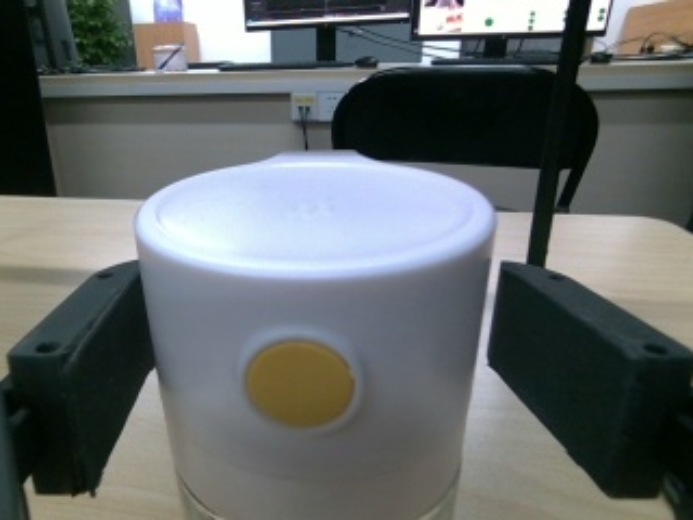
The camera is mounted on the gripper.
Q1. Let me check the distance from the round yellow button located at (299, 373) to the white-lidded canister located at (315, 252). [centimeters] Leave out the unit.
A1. 1.7

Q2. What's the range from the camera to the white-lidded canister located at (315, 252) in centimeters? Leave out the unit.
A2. 6.1

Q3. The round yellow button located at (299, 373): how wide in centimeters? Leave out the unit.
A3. 1.2

